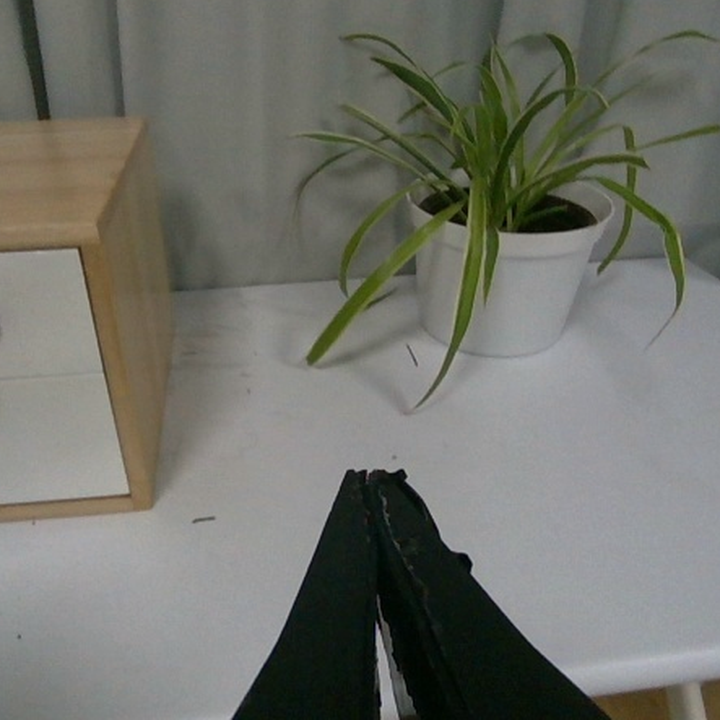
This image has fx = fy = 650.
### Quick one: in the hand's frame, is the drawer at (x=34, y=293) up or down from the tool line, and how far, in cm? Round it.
Go 9cm down.

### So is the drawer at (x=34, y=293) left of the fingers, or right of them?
Left, as far as I can tell.

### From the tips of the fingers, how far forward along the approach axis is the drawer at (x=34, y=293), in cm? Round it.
Estimated 24cm.

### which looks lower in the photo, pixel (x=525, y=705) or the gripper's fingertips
In the photo, pixel (x=525, y=705) appears lower than the gripper's fingertips.

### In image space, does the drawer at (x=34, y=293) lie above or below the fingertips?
In the photo, the drawer at (x=34, y=293) is above the fingertips.

